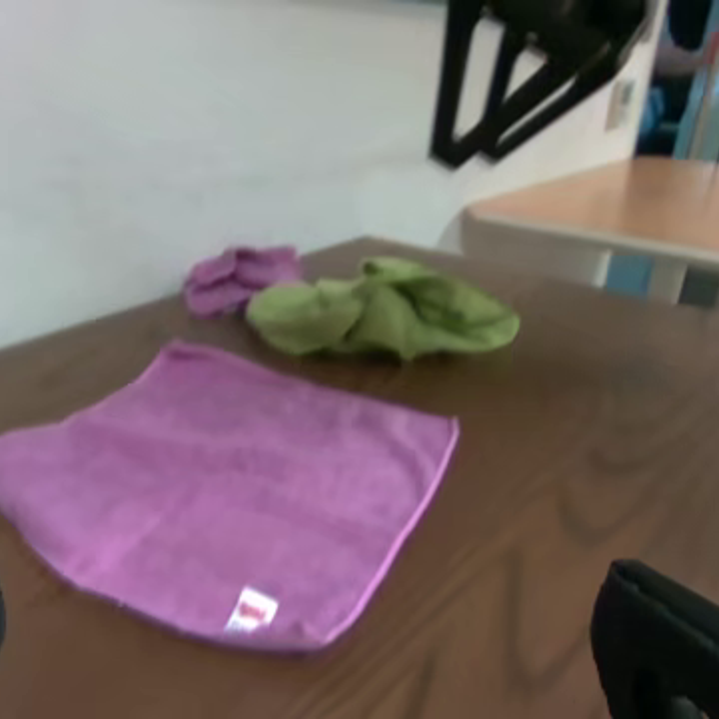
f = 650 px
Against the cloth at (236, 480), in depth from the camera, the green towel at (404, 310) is farther.
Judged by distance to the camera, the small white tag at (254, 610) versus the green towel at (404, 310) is closer.
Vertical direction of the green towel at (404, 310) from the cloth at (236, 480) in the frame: up
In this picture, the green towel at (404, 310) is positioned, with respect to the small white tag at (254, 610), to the right.
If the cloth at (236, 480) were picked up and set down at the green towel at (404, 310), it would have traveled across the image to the right.
